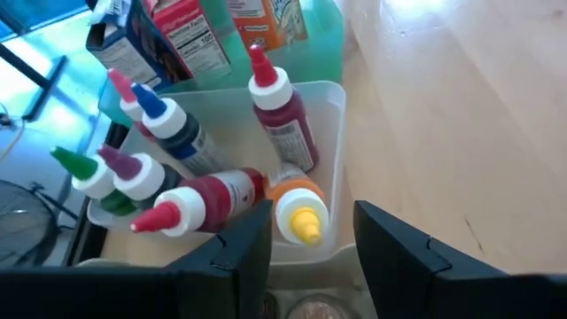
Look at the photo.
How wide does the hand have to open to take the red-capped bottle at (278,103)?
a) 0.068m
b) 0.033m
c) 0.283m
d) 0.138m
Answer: b)
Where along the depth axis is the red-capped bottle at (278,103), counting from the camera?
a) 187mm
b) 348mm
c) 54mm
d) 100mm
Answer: a)
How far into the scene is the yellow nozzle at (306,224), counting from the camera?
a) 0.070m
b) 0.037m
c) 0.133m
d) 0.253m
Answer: c)
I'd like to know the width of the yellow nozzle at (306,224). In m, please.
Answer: 0.014m
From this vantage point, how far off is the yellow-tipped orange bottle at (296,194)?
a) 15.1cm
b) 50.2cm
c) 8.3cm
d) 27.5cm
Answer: a)
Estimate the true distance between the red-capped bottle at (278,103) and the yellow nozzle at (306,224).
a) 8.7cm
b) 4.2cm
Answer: a)
